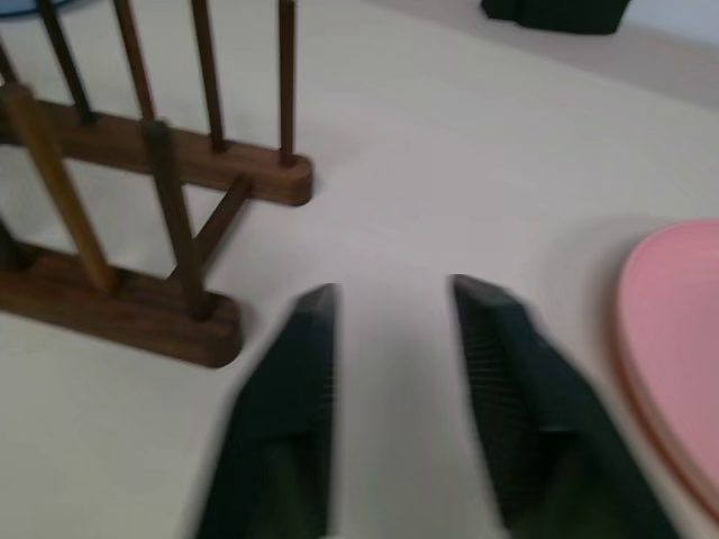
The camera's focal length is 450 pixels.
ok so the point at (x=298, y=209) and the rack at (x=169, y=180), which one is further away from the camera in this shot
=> The point at (x=298, y=209).
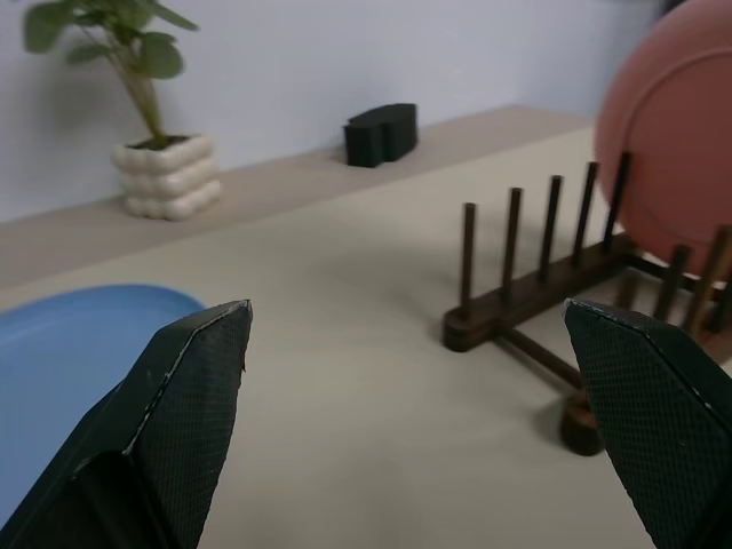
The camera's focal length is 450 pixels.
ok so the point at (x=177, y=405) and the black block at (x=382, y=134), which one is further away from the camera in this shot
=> The black block at (x=382, y=134).
